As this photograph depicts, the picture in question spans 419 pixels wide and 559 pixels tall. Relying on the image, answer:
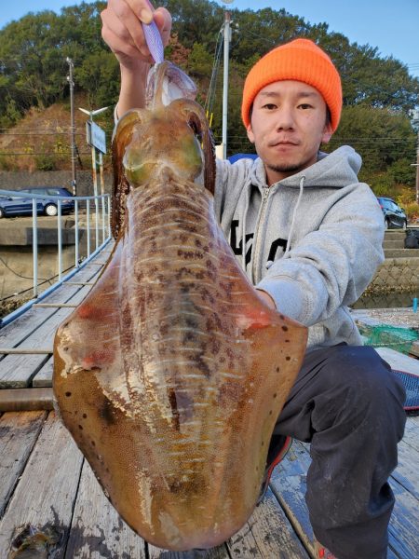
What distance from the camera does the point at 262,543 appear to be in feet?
6.22

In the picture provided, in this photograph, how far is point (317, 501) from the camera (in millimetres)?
1729

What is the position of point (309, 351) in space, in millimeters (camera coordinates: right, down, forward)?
(461, 332, 1992)

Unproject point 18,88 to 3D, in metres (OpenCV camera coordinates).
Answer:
(-31.76, -31.60, 71.81)

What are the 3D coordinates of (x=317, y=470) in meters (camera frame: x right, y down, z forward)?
(0.44, 0.78, 1.77)

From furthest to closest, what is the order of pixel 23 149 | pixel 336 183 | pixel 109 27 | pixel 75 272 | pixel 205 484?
pixel 23 149, pixel 75 272, pixel 336 183, pixel 109 27, pixel 205 484

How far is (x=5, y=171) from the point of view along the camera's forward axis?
4722 centimetres

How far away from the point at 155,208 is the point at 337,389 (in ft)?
3.54

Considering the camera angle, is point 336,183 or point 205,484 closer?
point 205,484

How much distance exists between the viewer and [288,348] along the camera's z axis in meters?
0.98

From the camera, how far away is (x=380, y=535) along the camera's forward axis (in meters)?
1.65

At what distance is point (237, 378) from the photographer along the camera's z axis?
95 cm

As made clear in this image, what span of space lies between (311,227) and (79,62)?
280 feet

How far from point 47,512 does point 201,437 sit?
152cm

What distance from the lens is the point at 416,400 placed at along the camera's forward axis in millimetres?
3648

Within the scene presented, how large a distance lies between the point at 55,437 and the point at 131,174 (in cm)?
206

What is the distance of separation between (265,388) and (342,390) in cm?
85

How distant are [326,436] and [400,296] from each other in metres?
19.0

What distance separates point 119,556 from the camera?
1.81 metres

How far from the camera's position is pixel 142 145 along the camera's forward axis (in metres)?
1.14

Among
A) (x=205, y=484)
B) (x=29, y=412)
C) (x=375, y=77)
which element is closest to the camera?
(x=205, y=484)

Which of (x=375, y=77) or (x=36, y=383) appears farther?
(x=375, y=77)

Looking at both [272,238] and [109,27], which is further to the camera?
[272,238]
